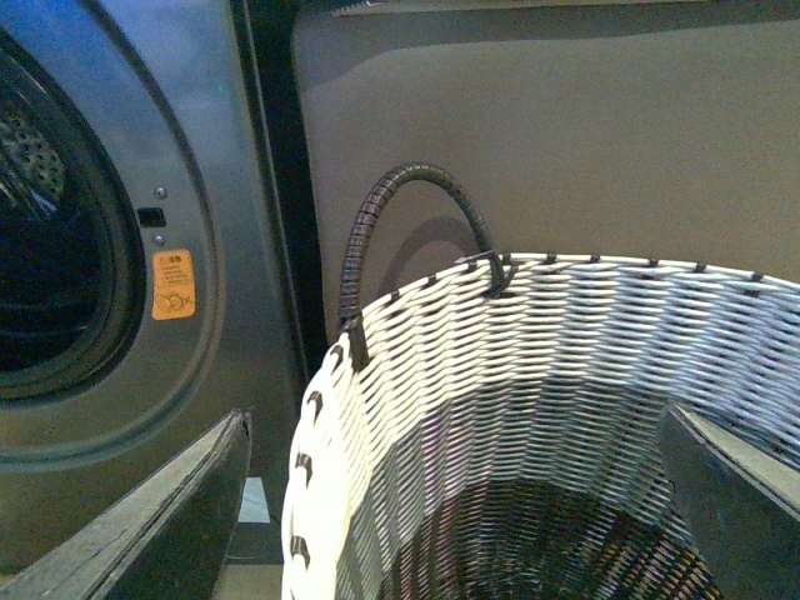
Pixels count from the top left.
### Please estimate the fingertips' distance from the woven basket at (536,363).
~32.5 cm

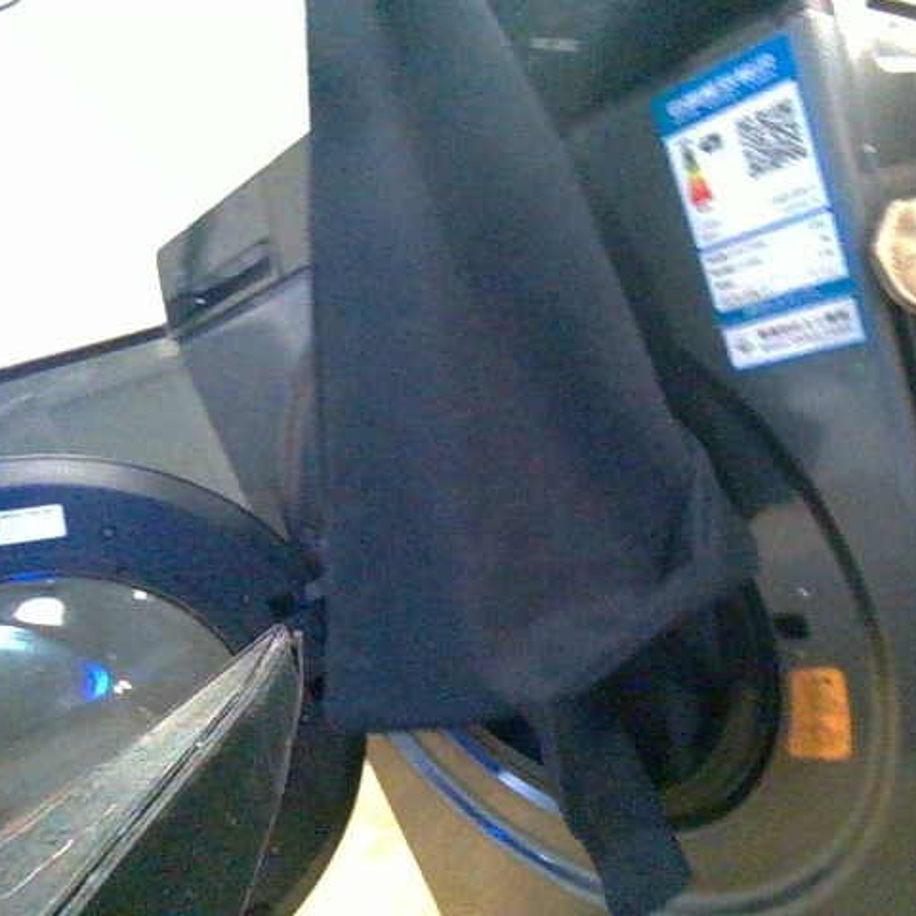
### Please estimate the fingertips' distance from the machine at (853,497).
~28.7 cm

